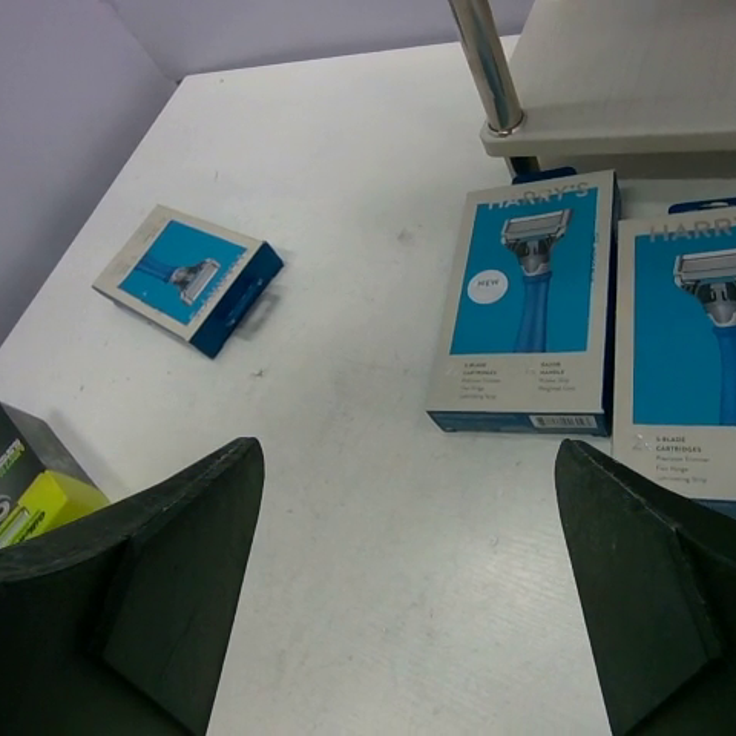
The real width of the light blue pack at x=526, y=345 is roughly 11.1 cm.
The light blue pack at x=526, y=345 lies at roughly 38.4 cm from the camera.
